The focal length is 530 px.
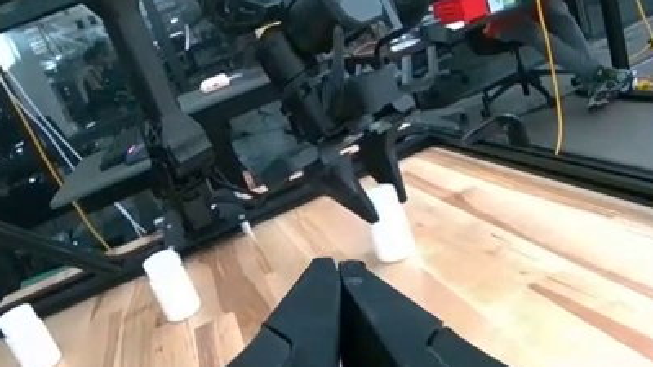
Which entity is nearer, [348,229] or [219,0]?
[219,0]

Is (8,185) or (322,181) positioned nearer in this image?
(322,181)

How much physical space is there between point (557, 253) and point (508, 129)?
319mm

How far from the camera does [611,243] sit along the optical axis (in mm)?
431

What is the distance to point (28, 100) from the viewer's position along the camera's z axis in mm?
3176

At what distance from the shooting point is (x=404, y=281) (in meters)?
0.487

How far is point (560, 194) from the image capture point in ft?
1.770

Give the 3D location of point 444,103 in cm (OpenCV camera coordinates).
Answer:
(79.2, -53.9, 363.8)

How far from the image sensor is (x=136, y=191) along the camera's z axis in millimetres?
1219

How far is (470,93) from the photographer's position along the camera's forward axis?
3.653 metres

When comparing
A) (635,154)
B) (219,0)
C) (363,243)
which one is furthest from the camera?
(635,154)

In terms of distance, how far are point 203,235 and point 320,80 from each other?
356 mm

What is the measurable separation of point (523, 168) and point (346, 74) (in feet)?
0.892

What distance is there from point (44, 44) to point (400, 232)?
10.903 feet

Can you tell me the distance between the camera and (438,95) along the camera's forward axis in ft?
11.862

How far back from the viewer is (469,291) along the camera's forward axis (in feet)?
1.426

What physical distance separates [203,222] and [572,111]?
303.7 cm

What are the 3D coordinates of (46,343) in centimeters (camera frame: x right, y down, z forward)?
(-31.6, 18.1, 57.1)

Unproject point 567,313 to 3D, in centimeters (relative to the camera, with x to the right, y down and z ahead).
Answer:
(16.5, 9.0, 37.2)

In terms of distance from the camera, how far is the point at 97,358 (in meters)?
0.554

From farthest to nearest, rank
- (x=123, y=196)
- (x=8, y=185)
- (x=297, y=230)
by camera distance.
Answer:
(x=8, y=185) > (x=123, y=196) > (x=297, y=230)

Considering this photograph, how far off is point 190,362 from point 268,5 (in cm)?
33.9

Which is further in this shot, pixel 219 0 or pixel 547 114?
pixel 547 114
